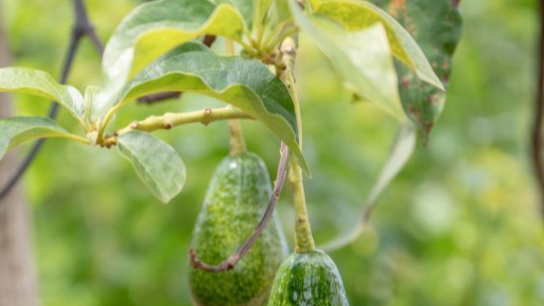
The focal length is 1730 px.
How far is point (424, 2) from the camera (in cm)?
115.4
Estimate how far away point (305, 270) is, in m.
1.06
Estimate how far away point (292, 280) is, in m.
1.06
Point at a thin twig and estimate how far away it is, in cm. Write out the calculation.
Location: (256, 228)
Endpoints: (212, 272), (289, 153)
Size in the image = √((289 - 212)² + (272 - 153)²) = 142 px
True size ≈ 7.7 cm
Distance from the camera = focal length × true size / size in the image = 1730 × 7.7 / 142 = 93.8 cm
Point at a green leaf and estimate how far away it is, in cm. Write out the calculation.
Location: (222, 87)
Endpoints: (149, 64), (293, 113)
Size in the image = √((293 - 149)² + (113 - 64)²) = 152 px
True size ≈ 8.1 cm
Distance from the camera = focal length × true size / size in the image = 1730 × 8.1 / 152 = 92.2 cm
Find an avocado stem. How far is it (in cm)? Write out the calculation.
Location: (182, 119)
Endpoints: (106, 140), (248, 114)
Size in the image = √((248 - 106)² + (140 - 114)²) = 144 px
True size ≈ 8.1 cm
Distance from the camera = focal length × true size / size in the image = 1730 × 8.1 / 144 = 97.3 cm
